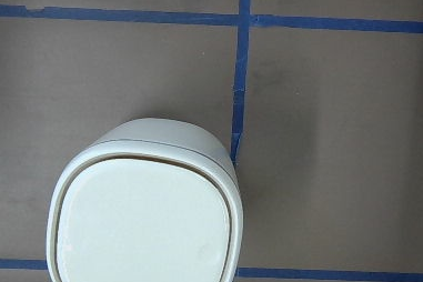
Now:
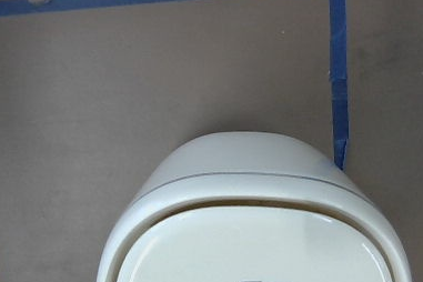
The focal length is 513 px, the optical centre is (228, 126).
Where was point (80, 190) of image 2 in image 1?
[47, 147]
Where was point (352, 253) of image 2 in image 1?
[207, 196]
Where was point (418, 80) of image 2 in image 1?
[293, 98]
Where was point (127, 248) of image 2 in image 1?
[73, 179]
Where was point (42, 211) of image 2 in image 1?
[18, 159]
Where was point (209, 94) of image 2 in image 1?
[147, 90]
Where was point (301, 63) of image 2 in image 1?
[214, 76]
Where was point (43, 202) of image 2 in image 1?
[20, 153]
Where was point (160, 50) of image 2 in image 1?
[116, 55]
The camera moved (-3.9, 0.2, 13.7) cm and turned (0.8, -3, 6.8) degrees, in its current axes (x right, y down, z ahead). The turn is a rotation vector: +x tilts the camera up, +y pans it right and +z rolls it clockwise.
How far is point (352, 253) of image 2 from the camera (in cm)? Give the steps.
In image 1: (207, 196)
Lens distortion: small
With the camera's turn undone = (207, 196) rotated by (-0.8, 3, -6.8) degrees = (243, 204)
Parallax in x = 243 - 352 = -109 px
Pixels from centre = 243 - 228 = 15 px
Depth = (focal length * move right - pixels from centre * move ahead) / parallax = (513 * (-3.9) - 15 * 13.7) / (-109) = (-2000.7 - 205.5) / (-109) = -2206.2 / (-109) = 20.2 cm
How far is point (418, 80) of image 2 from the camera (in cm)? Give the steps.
In image 1: (293, 98)
Lens distortion: small
With the camera's turn undone = (293, 98) rotated by (-0.8, 3, -6.8) degrees = (317, 96)
Parallax in x = 317 - 418 = -101 px
Pixels from centre = 317 - 228 = 89 px
Depth = (focal length * move right - pixels from centre * move ahead) / parallax = (513 * (-3.9) - 89 * 13.7) / (-101) = (-2000.7 - 1219.3) / (-101) = -3220 / (-101) = 31.9 cm
